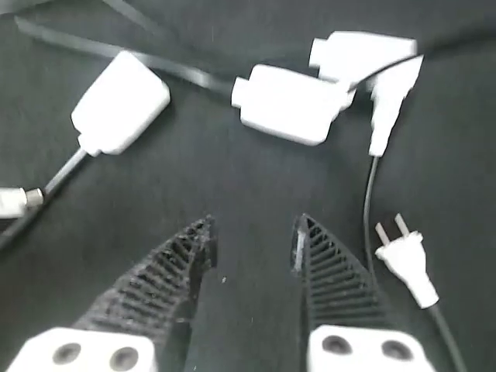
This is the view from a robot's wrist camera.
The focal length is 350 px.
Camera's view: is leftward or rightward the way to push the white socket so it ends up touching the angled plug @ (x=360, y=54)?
Rightward
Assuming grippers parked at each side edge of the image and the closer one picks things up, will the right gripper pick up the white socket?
No
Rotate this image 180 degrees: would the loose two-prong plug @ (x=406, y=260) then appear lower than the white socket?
No
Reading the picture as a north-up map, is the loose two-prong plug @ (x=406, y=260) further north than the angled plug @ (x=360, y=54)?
No
